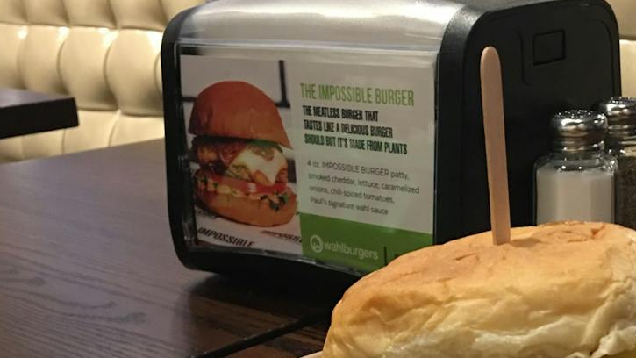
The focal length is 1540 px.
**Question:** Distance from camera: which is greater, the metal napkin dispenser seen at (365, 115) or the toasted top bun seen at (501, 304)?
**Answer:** The metal napkin dispenser

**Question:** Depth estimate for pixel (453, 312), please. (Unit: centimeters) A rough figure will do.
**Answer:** 45 centimetres

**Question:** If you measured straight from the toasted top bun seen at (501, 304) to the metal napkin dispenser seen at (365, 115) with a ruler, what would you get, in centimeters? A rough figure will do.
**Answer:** 21 centimetres

